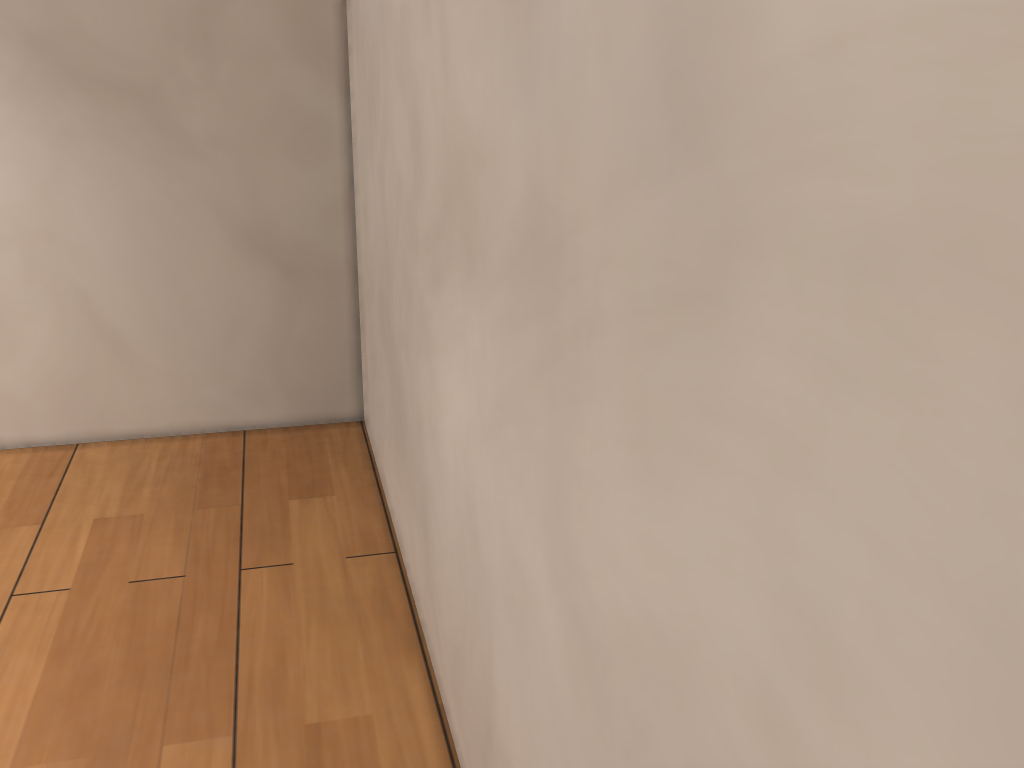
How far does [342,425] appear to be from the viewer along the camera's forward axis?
2995 mm

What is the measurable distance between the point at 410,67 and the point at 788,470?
127.9 centimetres

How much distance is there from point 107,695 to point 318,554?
595mm

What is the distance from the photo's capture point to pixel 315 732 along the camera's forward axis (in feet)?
5.482

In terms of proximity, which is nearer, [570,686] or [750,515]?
[750,515]

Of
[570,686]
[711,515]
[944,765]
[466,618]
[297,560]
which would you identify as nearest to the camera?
[944,765]

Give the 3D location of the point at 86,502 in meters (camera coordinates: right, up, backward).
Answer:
(-1.113, -0.310, -2.480)

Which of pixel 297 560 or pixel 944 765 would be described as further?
pixel 297 560

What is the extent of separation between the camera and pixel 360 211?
2642 millimetres

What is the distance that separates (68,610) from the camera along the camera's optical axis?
2.014 meters

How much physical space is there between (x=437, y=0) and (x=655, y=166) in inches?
32.09

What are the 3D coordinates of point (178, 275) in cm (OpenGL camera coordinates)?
(-96.4, 31.4, -274.1)

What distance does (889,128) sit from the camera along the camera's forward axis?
1.250 ft

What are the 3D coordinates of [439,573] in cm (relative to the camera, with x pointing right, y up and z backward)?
(-12.8, -33.4, -167.1)

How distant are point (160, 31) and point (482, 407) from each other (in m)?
1.863

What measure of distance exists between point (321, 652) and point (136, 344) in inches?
51.82

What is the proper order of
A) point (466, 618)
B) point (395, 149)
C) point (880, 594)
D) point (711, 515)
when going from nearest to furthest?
point (880, 594)
point (711, 515)
point (466, 618)
point (395, 149)

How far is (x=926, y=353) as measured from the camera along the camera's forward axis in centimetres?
36.9

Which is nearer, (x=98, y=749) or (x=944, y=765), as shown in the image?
(x=944, y=765)

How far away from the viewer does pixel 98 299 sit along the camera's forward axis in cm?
270.9

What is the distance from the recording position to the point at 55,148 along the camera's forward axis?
2.553 m

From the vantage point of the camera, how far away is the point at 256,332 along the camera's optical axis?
2.852 m

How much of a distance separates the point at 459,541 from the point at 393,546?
0.880m
